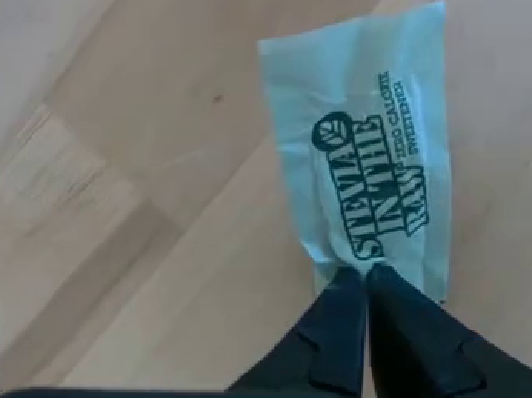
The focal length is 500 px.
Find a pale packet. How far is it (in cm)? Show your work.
Location: (363, 140)
Opposite edges: (278, 157), (448, 152)
Size in the image = sqrt((448 - 278)^2 + (157 - 152)^2) = 170 px
Physical size ≈ 3.5 cm
Distance from the camera = focal length * physical size / size in the image = 500 * 3.5 / 170 = 10.3 cm
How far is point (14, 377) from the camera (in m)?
0.116
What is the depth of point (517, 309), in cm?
10.4
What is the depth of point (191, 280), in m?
0.110
